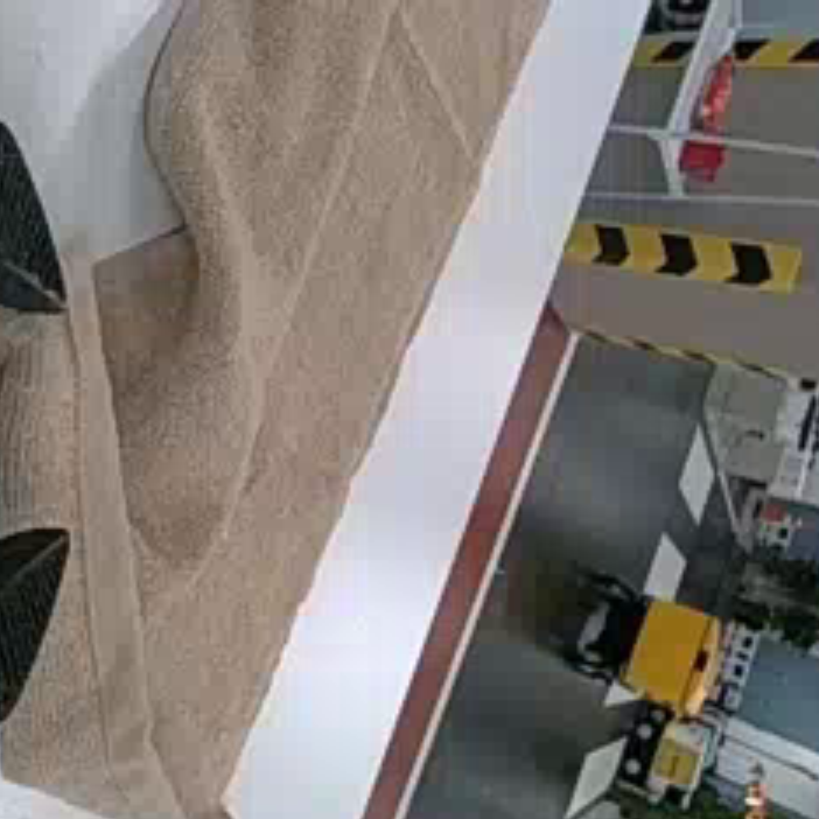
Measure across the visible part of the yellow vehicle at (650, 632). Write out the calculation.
True span ≈ 50.0 cm
Edge pixels: (627, 684), (663, 604)
Apparent span = √((663 − 627)² + (684 − 604)²) = 88 px
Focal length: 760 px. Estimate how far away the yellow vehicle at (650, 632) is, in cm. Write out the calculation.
Distance from the camera = focal length × true span / apparent span = 760 × 50.0 / 88 = 431.8 cm
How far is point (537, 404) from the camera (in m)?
3.025
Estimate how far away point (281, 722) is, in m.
0.418
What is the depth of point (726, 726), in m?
13.282
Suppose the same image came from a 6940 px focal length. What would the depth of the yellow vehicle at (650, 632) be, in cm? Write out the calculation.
Distance from the camera = focal length × true span / apparent span = 6940 × 50.0 / 88 = 3943.2 cm
